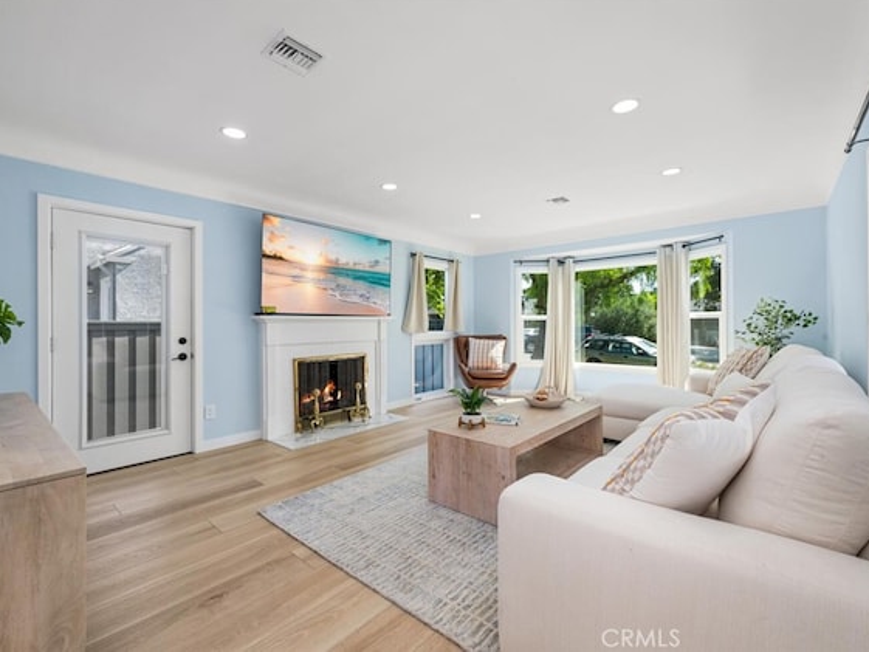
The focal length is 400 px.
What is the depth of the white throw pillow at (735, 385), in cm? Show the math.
Edge pixels: (712, 397), (749, 378)
Real size ≈ 25.9 cm
Apparent size = √((749 − 712)² + (397 − 378)²) = 42 px
Depth = focal length × real size / apparent size = 400 × 25.9 / 42 = 246.7 cm
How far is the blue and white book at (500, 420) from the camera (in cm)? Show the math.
Edge pixels: (485, 418), (520, 420)
Real size ≈ 22.7 cm
Apparent size = √((520 − 485)² + (420 − 418)²) = 35 px
Depth = focal length × real size / apparent size = 400 × 22.7 / 35 = 259.4 cm
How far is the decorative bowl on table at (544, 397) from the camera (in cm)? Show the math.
Edge pixels: (526, 398), (566, 398)
Real size ≈ 30.1 cm
Apparent size = 566 − 526 = 40 px
Depth = focal length × real size / apparent size = 400 × 30.1 / 40 = 301.0 cm
